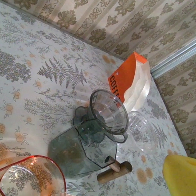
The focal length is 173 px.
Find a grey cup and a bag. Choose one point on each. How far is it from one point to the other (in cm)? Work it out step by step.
Grey cup: pixel (81, 149), depth ≈ 25.5 cm
Bag: pixel (132, 83), depth ≈ 47.3 cm
Difference in the image plane ≈ 19.2 cm
Depth difference = 47.3 - 25.5 = 21.8 cm
Distance = √(difference in the image plane² + depth difference²) = √(19.2² + 21.8²) = 29.0 cm
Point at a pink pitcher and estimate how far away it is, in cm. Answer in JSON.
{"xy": [30, 181], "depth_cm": 28.1}
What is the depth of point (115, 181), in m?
0.389
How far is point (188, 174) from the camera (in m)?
0.073
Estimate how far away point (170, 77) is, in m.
0.845
